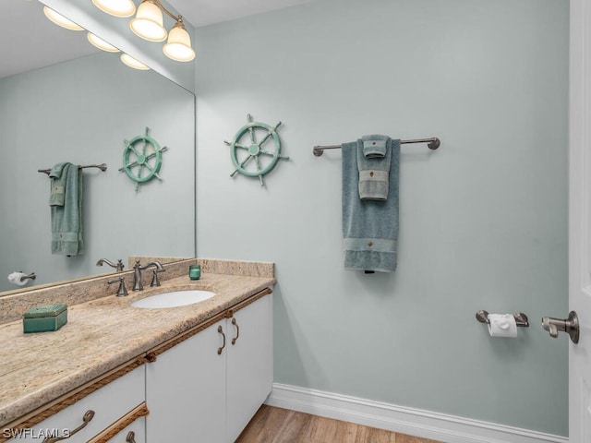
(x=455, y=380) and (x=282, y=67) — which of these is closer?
(x=455, y=380)

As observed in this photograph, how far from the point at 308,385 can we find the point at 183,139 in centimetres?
177

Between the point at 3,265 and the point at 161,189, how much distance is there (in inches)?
34.1

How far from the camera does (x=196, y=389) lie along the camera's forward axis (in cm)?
116

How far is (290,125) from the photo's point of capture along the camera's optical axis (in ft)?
6.03

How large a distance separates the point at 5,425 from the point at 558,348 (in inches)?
80.7

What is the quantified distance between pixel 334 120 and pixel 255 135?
51 cm

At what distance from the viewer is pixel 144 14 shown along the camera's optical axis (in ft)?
4.62

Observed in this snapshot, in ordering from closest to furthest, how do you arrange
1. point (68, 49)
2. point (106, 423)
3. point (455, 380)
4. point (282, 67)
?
point (106, 423) < point (68, 49) < point (455, 380) < point (282, 67)

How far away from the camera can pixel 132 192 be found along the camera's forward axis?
65.7 inches

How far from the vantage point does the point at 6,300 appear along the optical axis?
1.08 metres

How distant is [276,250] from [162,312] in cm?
83

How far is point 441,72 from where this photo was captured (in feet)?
5.13

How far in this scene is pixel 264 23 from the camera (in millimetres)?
1895

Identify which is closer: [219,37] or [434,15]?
[434,15]

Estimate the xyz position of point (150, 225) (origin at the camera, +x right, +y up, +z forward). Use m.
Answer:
(-0.88, -0.03, 1.79)

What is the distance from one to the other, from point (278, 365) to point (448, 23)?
2183 millimetres

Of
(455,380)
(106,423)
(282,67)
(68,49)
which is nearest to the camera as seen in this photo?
(106,423)

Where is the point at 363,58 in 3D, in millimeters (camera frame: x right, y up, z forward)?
(388, 933, 1695)

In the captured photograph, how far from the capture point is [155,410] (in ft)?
3.17

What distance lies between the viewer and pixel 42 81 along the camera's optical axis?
1.22 metres

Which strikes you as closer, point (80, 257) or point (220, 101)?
point (80, 257)

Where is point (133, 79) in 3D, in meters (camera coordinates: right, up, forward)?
(-0.90, 0.78, 1.64)
